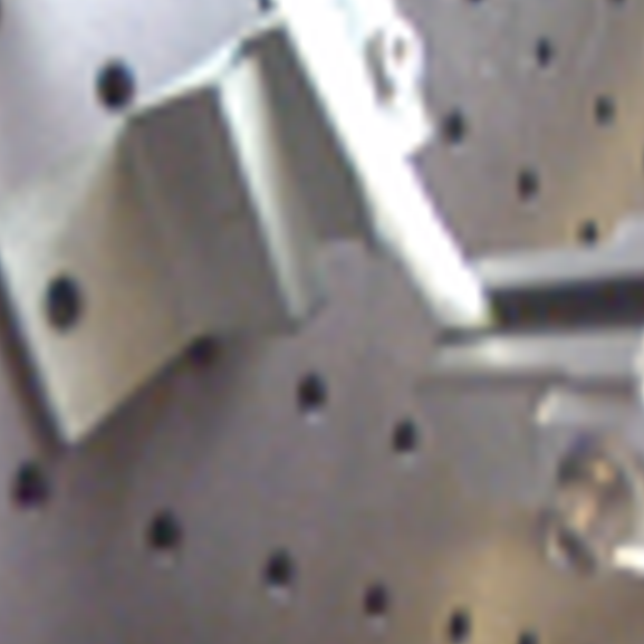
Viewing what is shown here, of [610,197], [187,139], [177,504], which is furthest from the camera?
[610,197]

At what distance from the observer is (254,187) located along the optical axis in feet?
0.45

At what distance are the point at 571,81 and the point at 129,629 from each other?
14.1cm

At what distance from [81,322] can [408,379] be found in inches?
2.86

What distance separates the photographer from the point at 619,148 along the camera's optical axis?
24.4cm

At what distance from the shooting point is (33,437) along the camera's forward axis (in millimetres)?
146

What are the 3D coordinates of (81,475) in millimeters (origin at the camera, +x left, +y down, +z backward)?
(37, 18, -152)

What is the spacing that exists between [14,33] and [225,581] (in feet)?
0.25

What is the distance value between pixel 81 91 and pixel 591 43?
5.33 inches

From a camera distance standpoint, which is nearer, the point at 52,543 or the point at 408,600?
the point at 52,543

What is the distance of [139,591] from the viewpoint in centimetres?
15.9

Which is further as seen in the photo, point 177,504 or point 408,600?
point 408,600

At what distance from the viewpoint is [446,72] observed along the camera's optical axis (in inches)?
8.01

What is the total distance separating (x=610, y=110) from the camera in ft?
0.80

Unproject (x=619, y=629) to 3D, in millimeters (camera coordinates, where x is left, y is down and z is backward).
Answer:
(-77, 59, -248)

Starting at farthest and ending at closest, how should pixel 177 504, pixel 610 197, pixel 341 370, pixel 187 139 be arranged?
pixel 610 197 → pixel 341 370 → pixel 177 504 → pixel 187 139

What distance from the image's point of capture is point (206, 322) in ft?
0.52

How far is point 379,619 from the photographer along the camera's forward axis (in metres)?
0.19

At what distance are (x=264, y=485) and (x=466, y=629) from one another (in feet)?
0.20

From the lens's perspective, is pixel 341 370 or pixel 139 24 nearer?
pixel 139 24

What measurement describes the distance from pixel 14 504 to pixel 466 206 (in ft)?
0.34

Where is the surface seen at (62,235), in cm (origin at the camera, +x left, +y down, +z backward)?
(3.8, -1.0, -14.5)

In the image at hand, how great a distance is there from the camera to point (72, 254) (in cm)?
14.6
